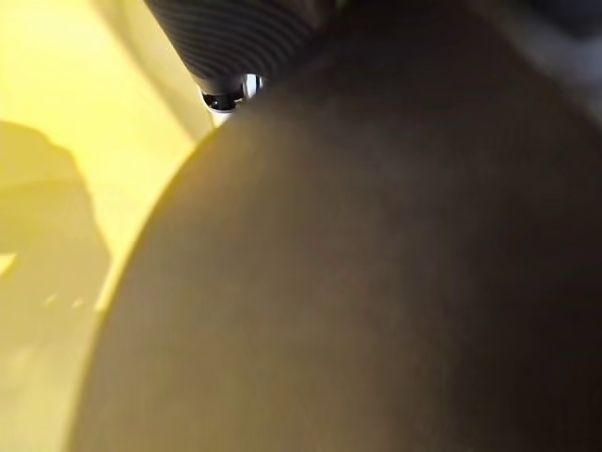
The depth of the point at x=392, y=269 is 4 cm.
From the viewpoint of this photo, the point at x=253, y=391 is 4 cm away.
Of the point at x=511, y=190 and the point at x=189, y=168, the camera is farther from the point at x=189, y=168.
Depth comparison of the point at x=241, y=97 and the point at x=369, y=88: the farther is the point at x=241, y=97.
